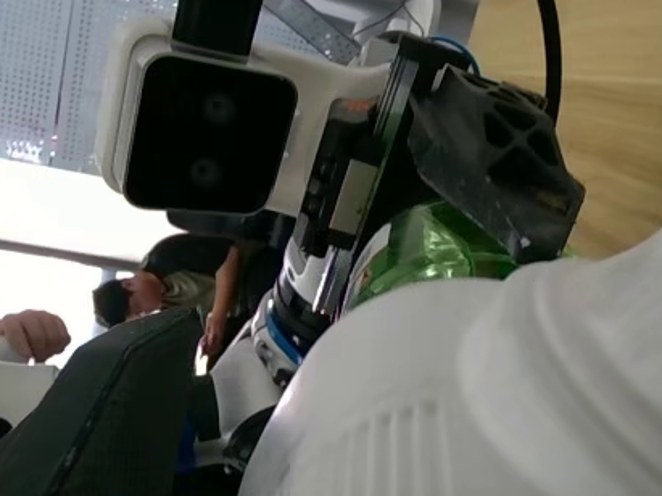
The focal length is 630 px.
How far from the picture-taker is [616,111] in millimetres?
437

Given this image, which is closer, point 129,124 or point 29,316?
point 129,124

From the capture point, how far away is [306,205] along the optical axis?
0.20 metres

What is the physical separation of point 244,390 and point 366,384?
0.27 meters

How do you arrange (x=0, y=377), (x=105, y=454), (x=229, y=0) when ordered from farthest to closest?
(x=0, y=377)
(x=229, y=0)
(x=105, y=454)

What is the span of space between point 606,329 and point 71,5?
1453 millimetres

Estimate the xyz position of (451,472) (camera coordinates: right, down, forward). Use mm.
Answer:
(15, 27, 76)

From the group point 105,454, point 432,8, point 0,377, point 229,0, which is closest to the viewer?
point 105,454

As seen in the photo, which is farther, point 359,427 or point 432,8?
point 432,8

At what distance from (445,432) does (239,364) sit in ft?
0.93

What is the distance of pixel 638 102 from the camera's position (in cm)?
41.6

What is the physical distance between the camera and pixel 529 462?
0.249 ft

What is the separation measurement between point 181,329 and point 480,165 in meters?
0.06

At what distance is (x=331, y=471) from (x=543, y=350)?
0.03 m

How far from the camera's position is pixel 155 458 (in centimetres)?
8.4

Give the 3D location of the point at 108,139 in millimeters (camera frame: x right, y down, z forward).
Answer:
(-61, -30, 176)

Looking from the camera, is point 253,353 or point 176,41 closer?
point 176,41

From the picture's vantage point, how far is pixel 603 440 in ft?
0.24

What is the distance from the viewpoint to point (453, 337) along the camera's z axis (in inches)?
3.62

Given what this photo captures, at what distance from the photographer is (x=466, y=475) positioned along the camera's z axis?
0.08m

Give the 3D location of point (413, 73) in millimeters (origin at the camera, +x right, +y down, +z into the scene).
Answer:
(23, -49, 176)

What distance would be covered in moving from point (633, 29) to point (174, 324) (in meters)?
0.45

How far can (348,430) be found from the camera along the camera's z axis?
87 millimetres
